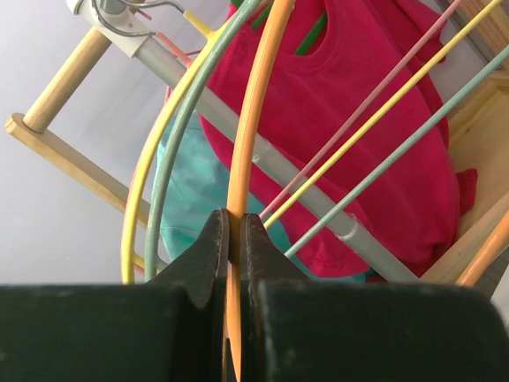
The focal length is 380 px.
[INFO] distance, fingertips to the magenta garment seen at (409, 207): 17 in
